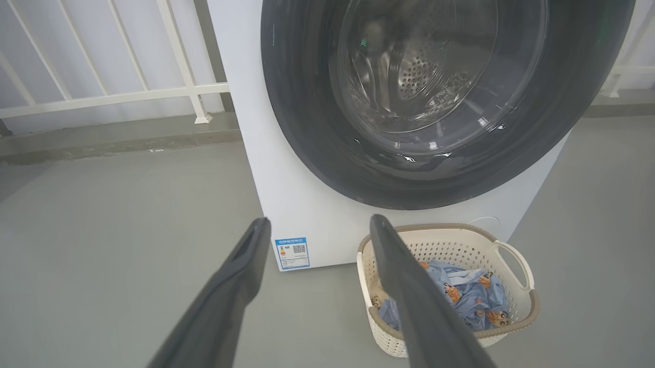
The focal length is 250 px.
Which of the spot at pixel (x=335, y=150) and the spot at pixel (x=192, y=248) is at the front, depth-wise? -> the spot at pixel (x=335, y=150)
Report the point-to-point distance between the spot at pixel (x=313, y=255) and the spot at pixel (x=504, y=97). -> approx. 0.464 meters
Report the depth difference of the spot at pixel (x=111, y=45) with respect to the spot at pixel (x=557, y=54). -> approx. 0.513 meters
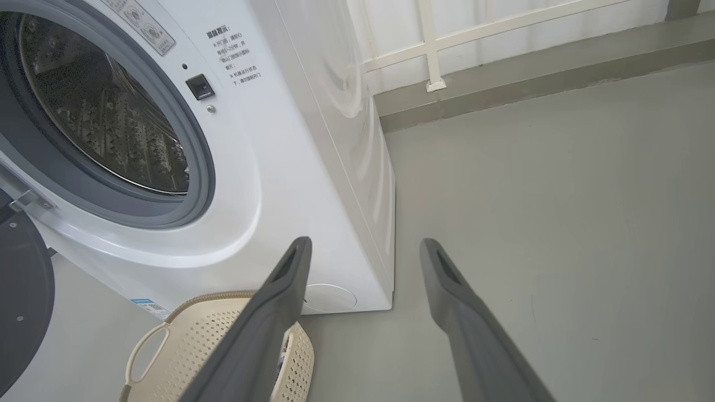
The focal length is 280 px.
Which of the spot at pixel (x=371, y=161) and the spot at pixel (x=371, y=69) is at the front, depth-wise? -> the spot at pixel (x=371, y=161)
Report the point-to-point distance between the spot at pixel (x=388, y=206) and the spot at pixel (x=261, y=301). -> approx. 0.554 meters
Report the depth difference of the spot at pixel (x=562, y=103) with respect to the spot at pixel (x=635, y=315). -> approx. 0.457 meters
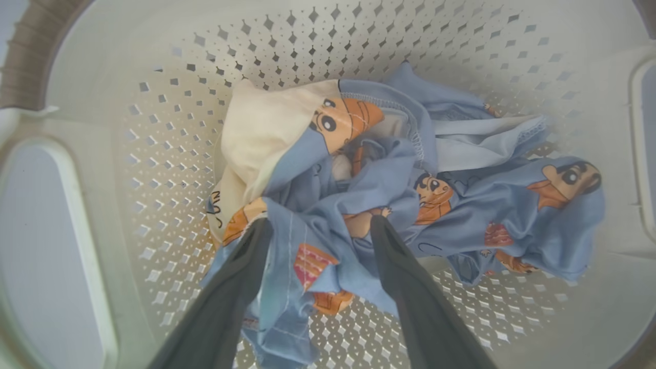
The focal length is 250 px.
Which of the spot at pixel (x=376, y=146) and the spot at pixel (x=346, y=332) is at the front, depth-wise? -> the spot at pixel (x=376, y=146)
Report the point-to-point distance between the spot at pixel (x=376, y=146) and the spot at pixel (x=42, y=232). -> approx. 0.153 meters
